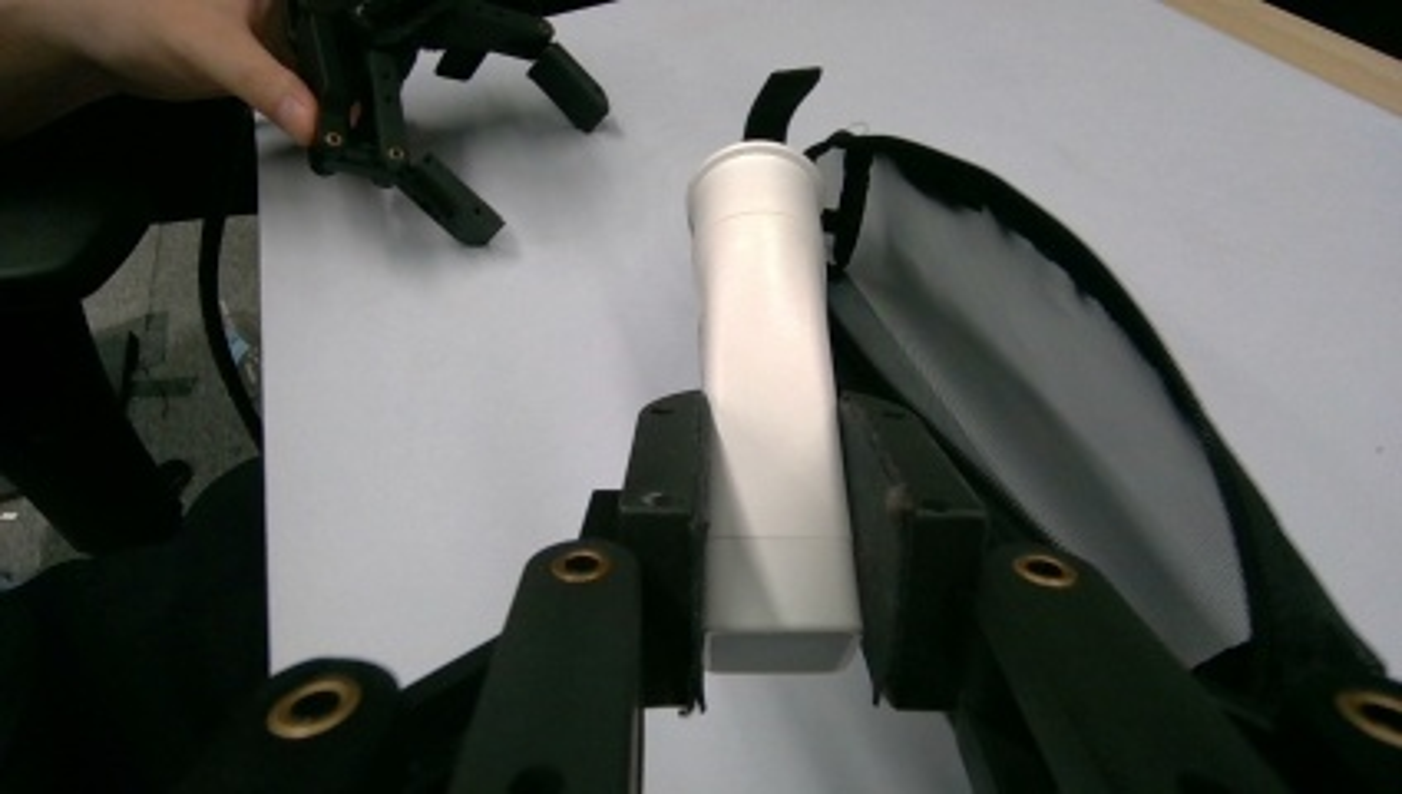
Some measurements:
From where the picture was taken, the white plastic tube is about 8.5 centimetres away.
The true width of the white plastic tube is 1.7 centimetres.
